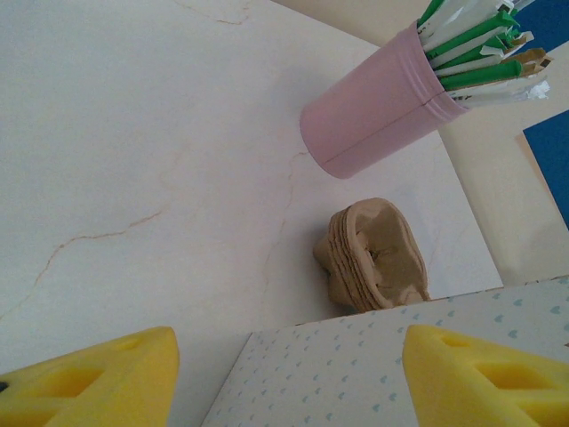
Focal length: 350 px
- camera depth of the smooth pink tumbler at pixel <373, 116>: 348 millimetres
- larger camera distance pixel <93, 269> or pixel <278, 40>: pixel <278, 40>
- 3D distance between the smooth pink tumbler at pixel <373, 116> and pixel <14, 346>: 330 millimetres
